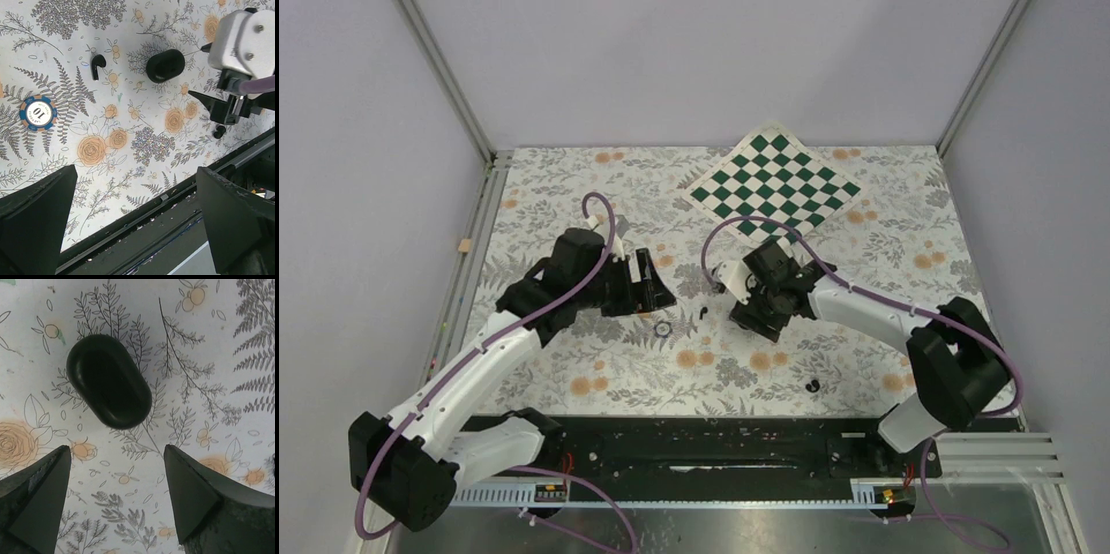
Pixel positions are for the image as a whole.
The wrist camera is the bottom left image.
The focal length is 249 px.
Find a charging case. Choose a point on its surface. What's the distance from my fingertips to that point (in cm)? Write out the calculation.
Where the fingertips would meet: at (116, 449), depth ≈ 14.9 cm
Charging case: at (109, 380), depth ≈ 14.8 cm
Ahead = object depth − fingertip depth = 14.8 − 14.9 = -0.1 cm
Right of the fingertips ≈ -0.5 cm
Down from the fingertips ≈ -4.1 cm
Straight-line distance = √(ahead² + right² + down²) = √((-0.1)² + (-0.5)² + (-4.1)²) = 4.1 cm
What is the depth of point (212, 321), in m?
0.165
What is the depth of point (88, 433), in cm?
18.7
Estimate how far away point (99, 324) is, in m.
0.153
